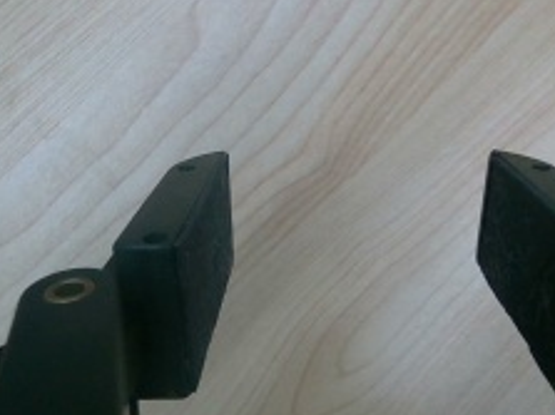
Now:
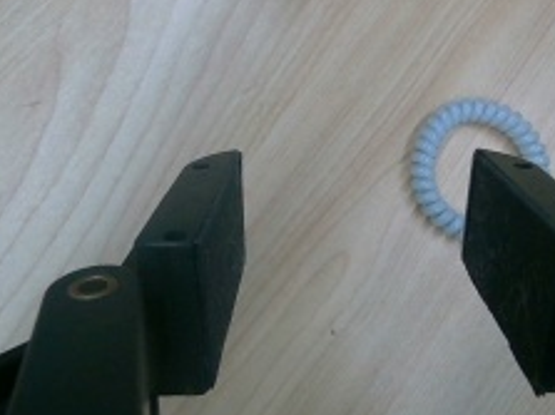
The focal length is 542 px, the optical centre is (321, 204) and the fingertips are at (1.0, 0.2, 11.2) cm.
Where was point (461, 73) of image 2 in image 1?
out of view
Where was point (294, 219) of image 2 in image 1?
[501, 125]
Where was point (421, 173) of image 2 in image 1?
out of view
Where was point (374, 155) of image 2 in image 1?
out of view
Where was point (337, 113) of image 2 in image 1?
out of view
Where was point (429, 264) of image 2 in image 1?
out of view
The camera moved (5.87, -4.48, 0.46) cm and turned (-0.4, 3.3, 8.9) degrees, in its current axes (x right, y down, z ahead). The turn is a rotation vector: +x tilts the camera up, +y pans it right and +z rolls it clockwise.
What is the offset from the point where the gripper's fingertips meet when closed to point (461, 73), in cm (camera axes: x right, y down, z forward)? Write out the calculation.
In image 1: out of view, so can't triangulate
Depth ≈ 20.5 cm
Right of the camera = (x - centre x) * depth / focal length = (461 - 321) * 20.5 / 542 = 5.3 cm
Down from the camera = (y - centre y) * depth / focal length = (73 - 204) * 20.5 / 542 = -5.0 cm
From the fingertips = (right, down, depth) - fingertips = (5.3, -5.0, 20.5) - (1.0, 0.2, 11.2) = (4.3, -5.2, 9.3) cm
Would the fingertips close on that exact spot? no
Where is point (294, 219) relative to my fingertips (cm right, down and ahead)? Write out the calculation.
In image 1: (501, 125)
Lens distortion: small
With the camera's turn undone = (501, 125) rotated by (0.4, -3.3, -8.9) degrees = (453, 98)
Shift in x = 453 - 294 = 159 px
Pixels from centre = 453 - 321 = 132 px
Depth = (focal length * move right - pixels from centre * move ahead) / shift = (542 * 5.87 - 132 * 0.46) / 159 = (3181.54 - 60.72) / 159 = 3120.82 / 159 = 19.6 cm
Right of the camera = (x - centre x) * depth / focal length = (294 - 321) * 19.6 / 542 = -1.0 cm
Down from the camera = (y - centre y) * depth / focal length = (219 - 204) * 19.6 / 542 = 0.5 cm
From the fingertips = (right, down, depth) - fingertips = (-1.0, 0.5, 19.6) - (1.0, 0.2, 11.2) = (-2.0, 0.3, 8.4) cm
Would the fingertips close on that exact spot? no
